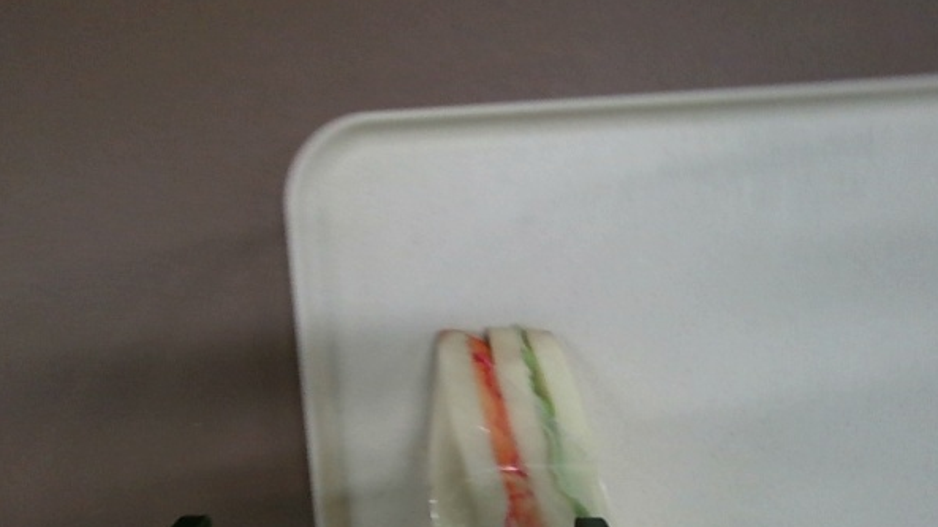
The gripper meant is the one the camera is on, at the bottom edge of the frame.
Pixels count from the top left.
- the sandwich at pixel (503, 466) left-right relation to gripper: Right
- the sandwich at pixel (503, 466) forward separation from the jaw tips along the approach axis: 4.9 cm
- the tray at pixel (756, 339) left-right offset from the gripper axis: Right: 14.2 cm
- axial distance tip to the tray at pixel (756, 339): 9.6 cm
